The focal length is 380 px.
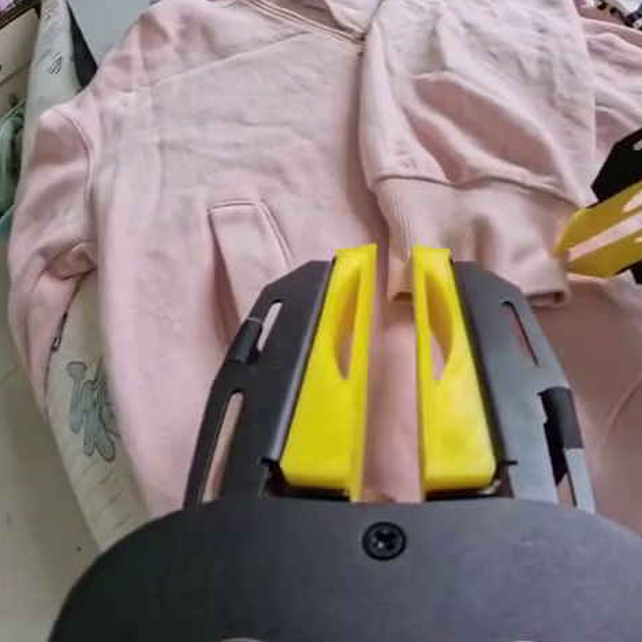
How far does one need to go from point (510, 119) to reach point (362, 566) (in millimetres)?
253

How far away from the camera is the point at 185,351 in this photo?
0.186 meters

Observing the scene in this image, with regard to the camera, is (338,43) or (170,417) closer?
(170,417)

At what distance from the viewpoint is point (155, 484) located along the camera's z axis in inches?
6.09

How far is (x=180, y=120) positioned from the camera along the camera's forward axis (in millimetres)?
286

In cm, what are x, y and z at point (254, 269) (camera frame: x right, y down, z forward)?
(-3.4, -2.5, 19.6)

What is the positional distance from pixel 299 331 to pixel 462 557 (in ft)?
0.198

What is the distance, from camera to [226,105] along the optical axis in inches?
11.17

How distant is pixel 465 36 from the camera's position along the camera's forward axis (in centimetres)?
27.3

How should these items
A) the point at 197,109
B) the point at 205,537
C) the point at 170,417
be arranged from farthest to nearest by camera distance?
the point at 197,109 → the point at 170,417 → the point at 205,537

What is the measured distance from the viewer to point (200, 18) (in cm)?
34.4

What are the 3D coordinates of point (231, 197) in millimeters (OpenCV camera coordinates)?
(-57, -74, 228)

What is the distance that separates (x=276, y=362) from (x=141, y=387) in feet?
0.380

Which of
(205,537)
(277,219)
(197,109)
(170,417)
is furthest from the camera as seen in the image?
(197,109)

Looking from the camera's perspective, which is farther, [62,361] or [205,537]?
[62,361]

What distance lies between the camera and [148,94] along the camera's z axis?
0.331m

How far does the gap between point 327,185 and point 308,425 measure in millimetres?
183

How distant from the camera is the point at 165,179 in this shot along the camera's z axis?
245 mm

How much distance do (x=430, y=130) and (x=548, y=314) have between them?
141mm

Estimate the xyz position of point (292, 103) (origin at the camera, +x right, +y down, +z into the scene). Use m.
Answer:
(-0.027, -0.168, 0.269)

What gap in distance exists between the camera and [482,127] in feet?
0.697

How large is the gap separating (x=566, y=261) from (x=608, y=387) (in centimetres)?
6.9

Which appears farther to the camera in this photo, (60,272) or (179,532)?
(60,272)
